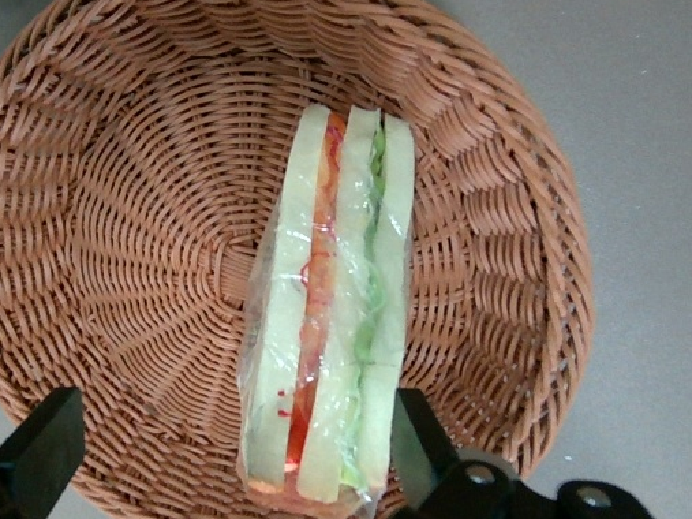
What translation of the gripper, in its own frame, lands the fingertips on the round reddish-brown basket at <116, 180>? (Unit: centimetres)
Move the gripper 7.4 centimetres left, 5.6 centimetres up and 12.6 centimetres forward.
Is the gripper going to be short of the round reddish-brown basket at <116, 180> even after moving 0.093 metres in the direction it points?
yes
